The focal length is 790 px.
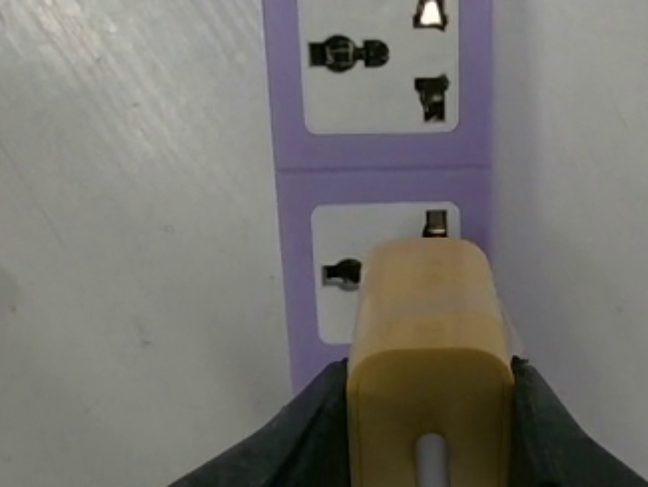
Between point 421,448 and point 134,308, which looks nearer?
point 421,448

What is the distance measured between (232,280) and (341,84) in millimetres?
70

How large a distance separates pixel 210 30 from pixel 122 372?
0.10m

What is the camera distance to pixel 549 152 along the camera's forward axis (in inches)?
7.89

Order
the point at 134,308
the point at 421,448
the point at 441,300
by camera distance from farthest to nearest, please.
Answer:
the point at 134,308
the point at 441,300
the point at 421,448

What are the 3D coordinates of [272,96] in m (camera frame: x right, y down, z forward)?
(-0.010, -0.031, 0.173)

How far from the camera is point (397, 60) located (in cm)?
16.8

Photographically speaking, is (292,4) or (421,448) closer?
(421,448)

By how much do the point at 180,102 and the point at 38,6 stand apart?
3.8cm

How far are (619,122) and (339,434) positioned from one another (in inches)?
4.92

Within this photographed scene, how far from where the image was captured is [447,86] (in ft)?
0.55

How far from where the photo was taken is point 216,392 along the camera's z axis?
227mm

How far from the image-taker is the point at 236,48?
0.659 ft

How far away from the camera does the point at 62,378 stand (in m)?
0.23

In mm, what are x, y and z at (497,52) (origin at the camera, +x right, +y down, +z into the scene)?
(44, -48, 195)

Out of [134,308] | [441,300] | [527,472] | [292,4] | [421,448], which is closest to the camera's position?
[527,472]

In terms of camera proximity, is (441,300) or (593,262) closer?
(441,300)

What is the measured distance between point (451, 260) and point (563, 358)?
80 millimetres

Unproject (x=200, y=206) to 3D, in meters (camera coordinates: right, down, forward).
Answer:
(-0.031, -0.009, 0.213)

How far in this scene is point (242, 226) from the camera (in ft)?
0.70

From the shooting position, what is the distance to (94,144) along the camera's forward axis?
8.29 inches

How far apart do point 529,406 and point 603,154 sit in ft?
0.34

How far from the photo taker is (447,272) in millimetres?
150
